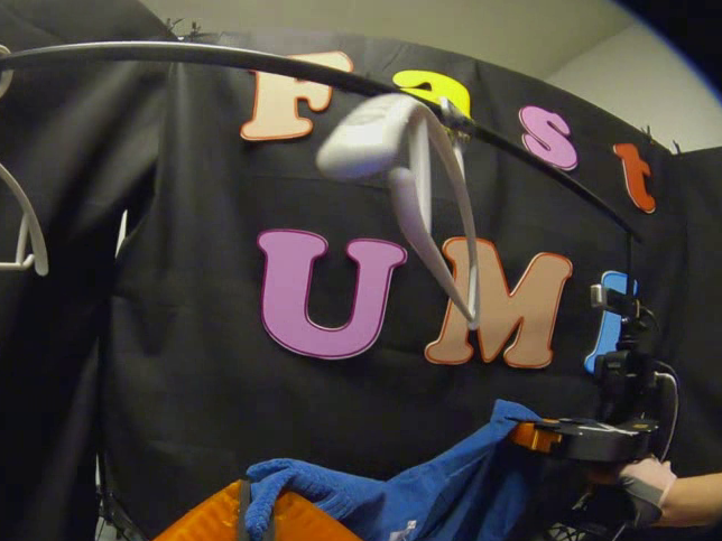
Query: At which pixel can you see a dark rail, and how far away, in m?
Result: (x=211, y=56), 0.182 m
